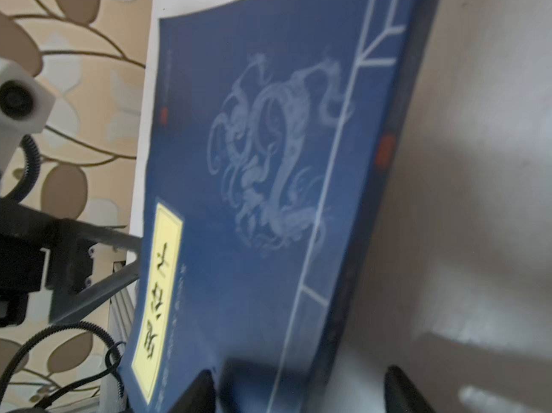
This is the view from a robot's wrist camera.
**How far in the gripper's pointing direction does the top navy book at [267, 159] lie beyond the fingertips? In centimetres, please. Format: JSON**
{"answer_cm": 2.5}

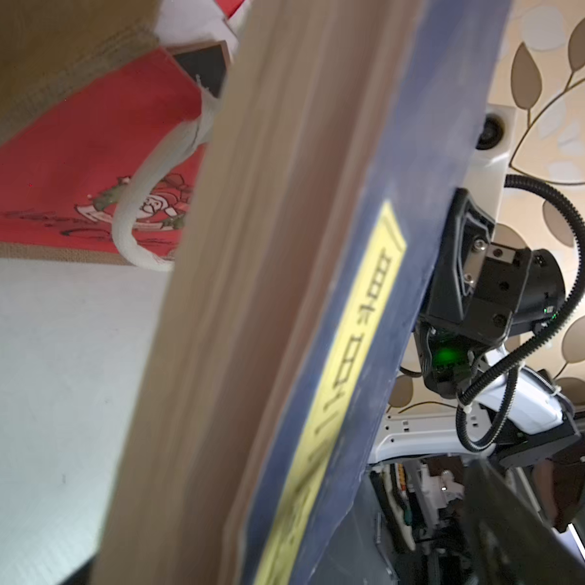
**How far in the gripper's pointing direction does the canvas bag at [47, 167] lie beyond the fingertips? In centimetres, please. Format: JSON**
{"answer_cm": 15.3}

